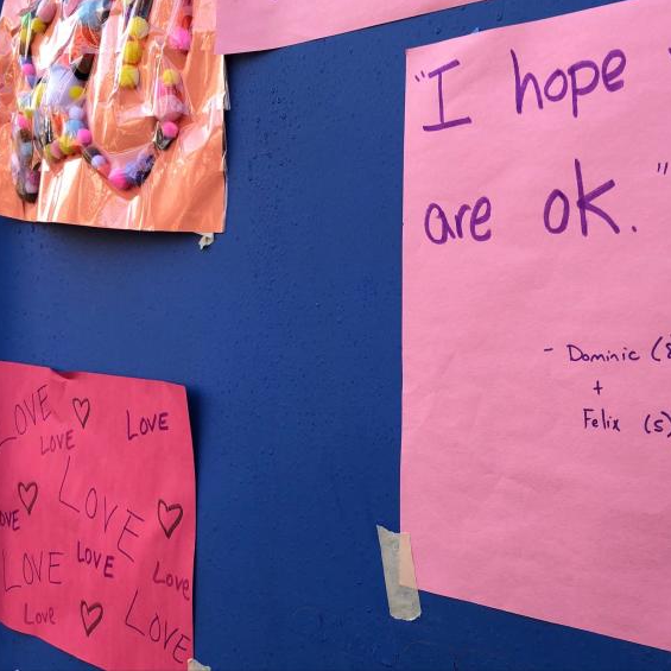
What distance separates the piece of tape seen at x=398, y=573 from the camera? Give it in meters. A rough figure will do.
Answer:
0.51 m
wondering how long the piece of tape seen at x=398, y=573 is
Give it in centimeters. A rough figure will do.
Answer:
5 cm
